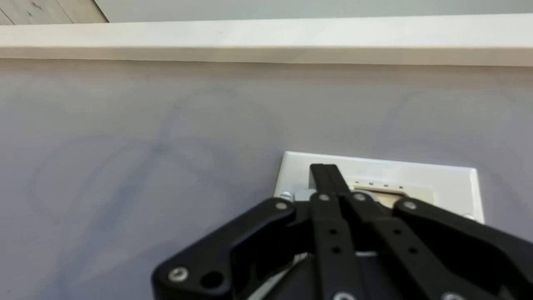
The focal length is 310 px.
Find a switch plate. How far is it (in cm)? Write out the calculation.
Location: (400, 168)
Endpoints: (279, 172), (480, 195)
Span in pixels = sqrt((480 - 279)**2 + (195 - 172)**2) = 202 px
Actual span ~ 11.0 cm
Distance = focal length * actual span / span in pixels = 310 * 11.0 / 202 = 16.9 cm
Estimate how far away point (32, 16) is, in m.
1.028
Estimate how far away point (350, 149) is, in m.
0.193
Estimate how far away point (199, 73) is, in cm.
25.9
